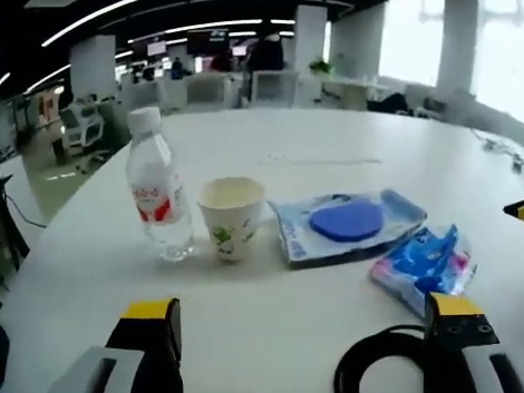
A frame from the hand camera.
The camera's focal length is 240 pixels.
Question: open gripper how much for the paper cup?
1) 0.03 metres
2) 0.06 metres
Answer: 2) 0.06 metres

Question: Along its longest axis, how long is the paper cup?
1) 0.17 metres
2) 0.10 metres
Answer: 2) 0.10 metres

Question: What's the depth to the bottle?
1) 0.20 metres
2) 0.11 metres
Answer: 1) 0.20 metres

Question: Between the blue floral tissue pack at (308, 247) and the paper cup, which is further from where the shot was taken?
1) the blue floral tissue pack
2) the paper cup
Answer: 1) the blue floral tissue pack

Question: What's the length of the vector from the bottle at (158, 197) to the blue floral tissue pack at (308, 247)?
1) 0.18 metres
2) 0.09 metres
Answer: 1) 0.18 metres

